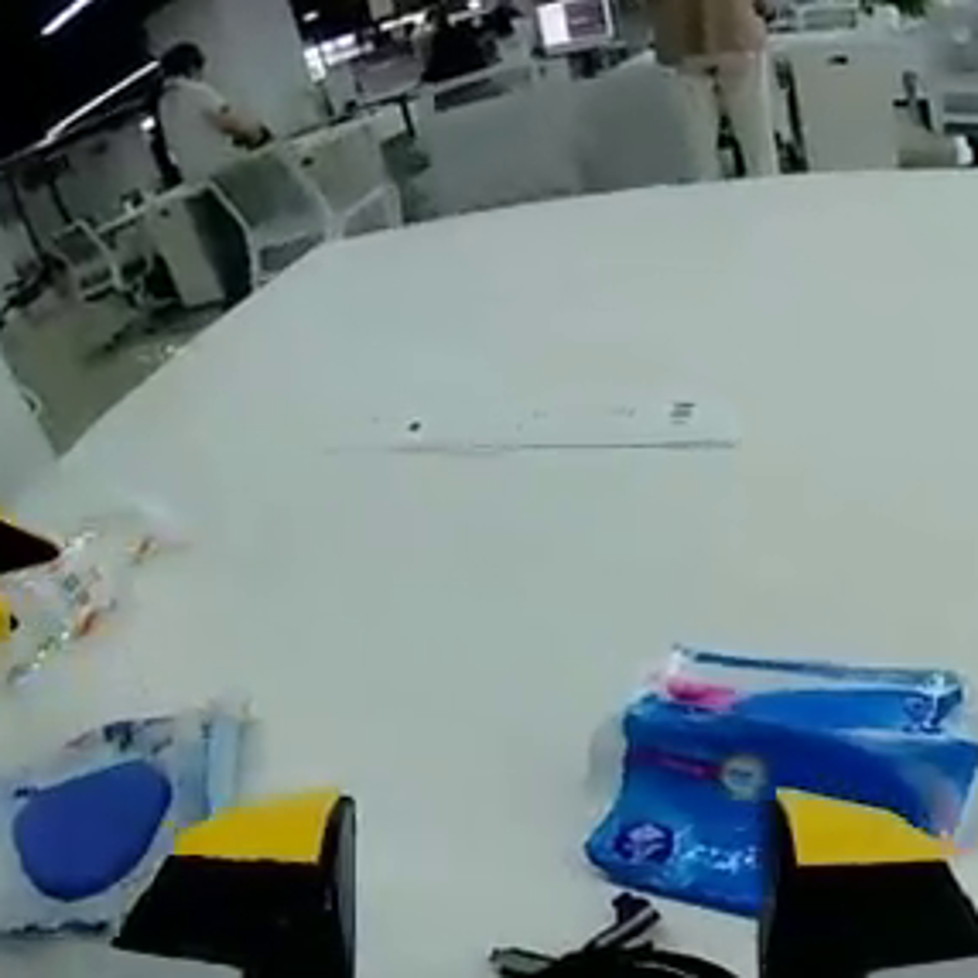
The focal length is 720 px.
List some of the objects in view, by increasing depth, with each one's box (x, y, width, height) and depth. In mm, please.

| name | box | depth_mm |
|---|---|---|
| white office chair | [209, 150, 133, 141] | 2352 |
| white office chair | [287, 116, 117, 120] | 3423 |

